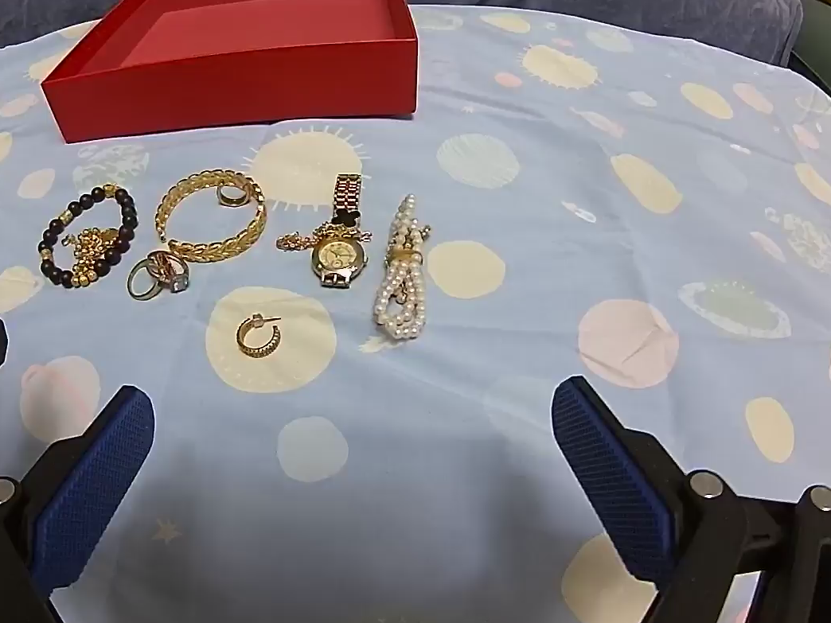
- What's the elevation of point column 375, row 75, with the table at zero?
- 3.0 cm
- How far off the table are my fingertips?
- 4.5 cm
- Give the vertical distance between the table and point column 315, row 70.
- 3.4 cm
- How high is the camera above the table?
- 16.6 cm
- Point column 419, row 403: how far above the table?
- 0.0 cm
